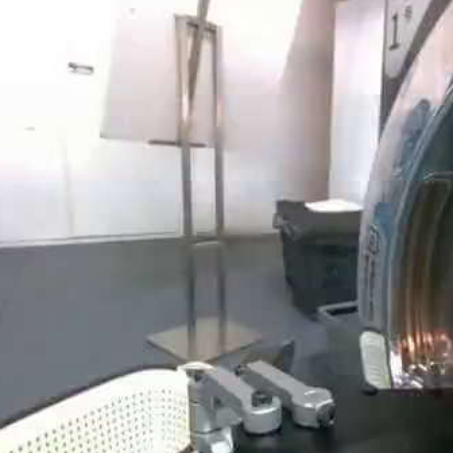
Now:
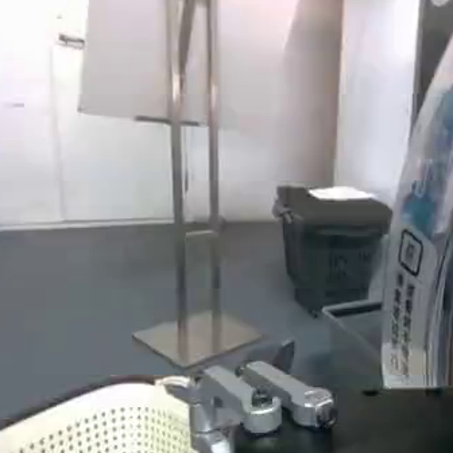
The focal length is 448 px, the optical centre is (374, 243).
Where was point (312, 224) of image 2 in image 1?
[308, 235]
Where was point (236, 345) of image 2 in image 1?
[240, 346]
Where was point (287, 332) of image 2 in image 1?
[288, 333]
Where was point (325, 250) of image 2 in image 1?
[322, 258]
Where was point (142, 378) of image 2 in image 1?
[163, 365]
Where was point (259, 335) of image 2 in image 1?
[261, 336]
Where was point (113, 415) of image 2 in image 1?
[141, 398]
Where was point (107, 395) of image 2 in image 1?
[131, 381]
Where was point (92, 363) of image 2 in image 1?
[111, 362]
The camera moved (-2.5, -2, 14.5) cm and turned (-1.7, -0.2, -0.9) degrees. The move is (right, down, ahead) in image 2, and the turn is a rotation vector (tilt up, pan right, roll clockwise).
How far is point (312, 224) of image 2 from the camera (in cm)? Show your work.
In image 1: (308, 235)
Lens distortion: small
Corrected for the turn = (308, 235) rotated by (1.7, 0.2, 0.9) degrees = (310, 221)
Shift in y = 221 - 224 = -3 px, too small to triangulate
Estimated depth ≈ 155.7 cm
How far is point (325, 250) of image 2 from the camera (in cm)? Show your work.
In image 1: (322, 258)
Lens distortion: small
Corrected for the turn = (322, 258) rotated by (1.7, 0.2, 0.9) degrees = (323, 244)
Shift in y = 244 - 250 = -6 px, too small to triangulate
Estimated depth ≈ 160.7 cm
